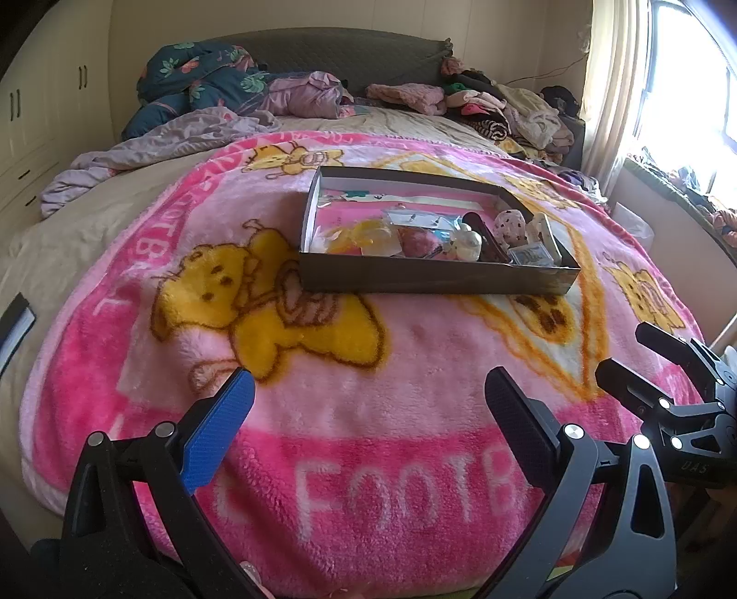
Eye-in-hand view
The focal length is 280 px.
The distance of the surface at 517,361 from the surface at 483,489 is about 11 cm.
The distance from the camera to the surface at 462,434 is 17 cm.
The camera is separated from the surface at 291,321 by 22 cm.
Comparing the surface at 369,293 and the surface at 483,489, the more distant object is the surface at 369,293.
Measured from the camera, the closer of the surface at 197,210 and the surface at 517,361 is the surface at 517,361.
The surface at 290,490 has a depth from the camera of 13 cm.
